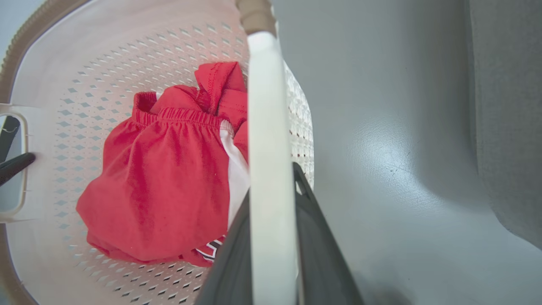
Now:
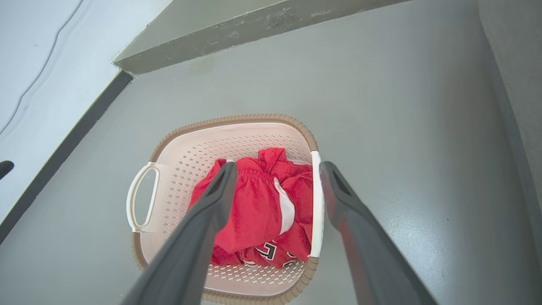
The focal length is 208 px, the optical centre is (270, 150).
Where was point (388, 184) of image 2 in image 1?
[373, 49]
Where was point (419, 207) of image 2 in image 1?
[397, 67]
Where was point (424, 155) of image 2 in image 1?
[408, 19]
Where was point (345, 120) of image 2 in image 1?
out of view
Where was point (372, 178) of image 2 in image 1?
[359, 45]
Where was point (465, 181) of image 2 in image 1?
[440, 40]
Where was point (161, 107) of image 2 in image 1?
out of view
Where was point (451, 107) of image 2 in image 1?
out of view
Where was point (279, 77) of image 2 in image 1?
out of view
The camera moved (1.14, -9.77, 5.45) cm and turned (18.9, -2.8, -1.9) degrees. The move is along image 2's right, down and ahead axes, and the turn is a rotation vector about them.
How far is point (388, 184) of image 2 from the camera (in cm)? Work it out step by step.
Same point in image 1: (373, 49)
Lens distortion: small
Corrected for the turn = (373, 49) rotated by (-18.9, 2.8, 1.9) degrees = (378, 126)
Disparity in y = 126 - 184 = -58 px
Pixels from centre = 126 - 150 = -24 px
Depth = (focal length × move down - pixels from centre × move ahead) / disparity = (208 × (-9.77) - (-24) × 5.45) / (-58) = (-2032.16 - (-130.8)) / (-58) = -1901.36 / (-58) = 32.8 cm
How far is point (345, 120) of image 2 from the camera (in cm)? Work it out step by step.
Same point in image 1: out of view, so can't triangulate
Depth ≈ 38.4 cm
